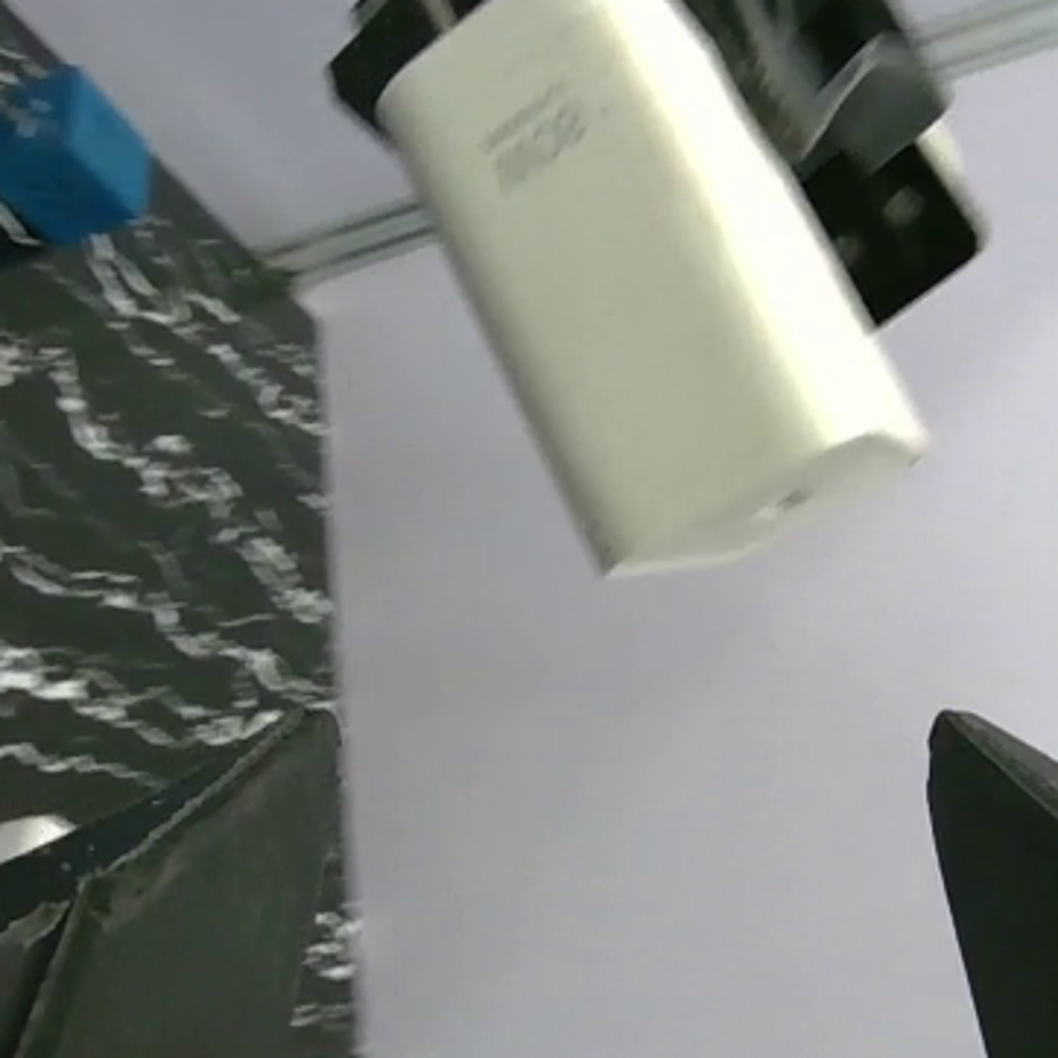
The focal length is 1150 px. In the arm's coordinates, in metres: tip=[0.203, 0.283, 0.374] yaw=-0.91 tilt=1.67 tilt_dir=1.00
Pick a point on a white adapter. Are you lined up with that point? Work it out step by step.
White adapter: at (659, 284)
Where the gripper would land if lowered vertically: left of the picture
Offset right in the picture ≈ -0.059 m, ignoring height (the point only appears right of the landing spot because of the viewpoint)
Offset up in the picture ≈ -0.015 m
Picture right, in the arm's axes = (cos(yaw), sin(yaw)) = (cos(-0.91), sin(-0.91)) = (0.614, -0.790)
Picture up, in the arm's axes = (-sin(yaw), cos(yaw)) = (0.790, 0.614)
Move = offset right * picture right + offset up * picture up = -0.059 * (0.614, -0.790) + (-0.015) * (0.790, 0.614) = (-0.048, 0.037) m
Target = tip + move = (0.203, 0.283) + (-0.048, 0.037) = (0.155, 0.320) m
Distance to move = sqrt((-0.048)^2 + 0.037^2) = 0.061 m
Lined up (within 0.02 m)? 0.061 >= 0.02, so no
